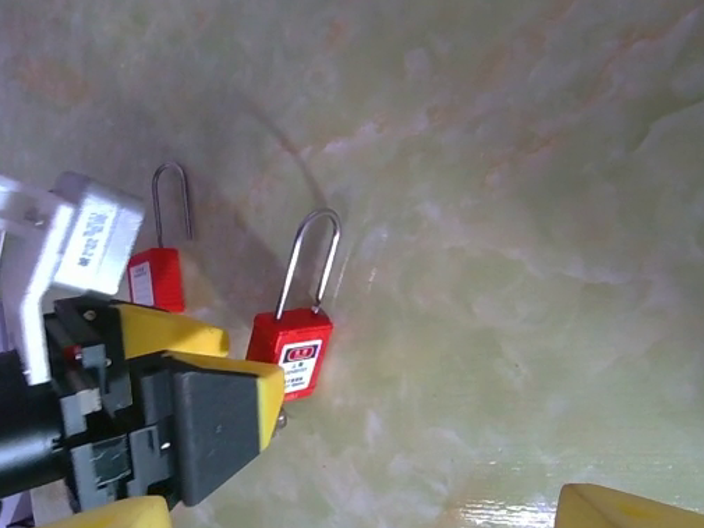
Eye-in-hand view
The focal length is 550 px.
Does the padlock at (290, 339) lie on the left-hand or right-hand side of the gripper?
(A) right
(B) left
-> B
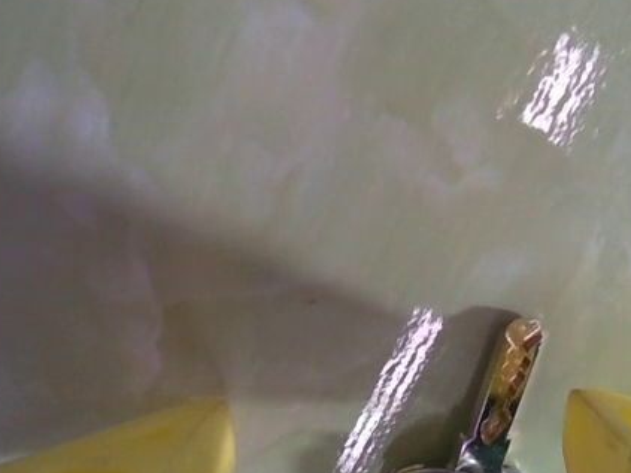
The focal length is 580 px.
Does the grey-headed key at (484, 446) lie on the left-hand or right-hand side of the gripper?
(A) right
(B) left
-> A
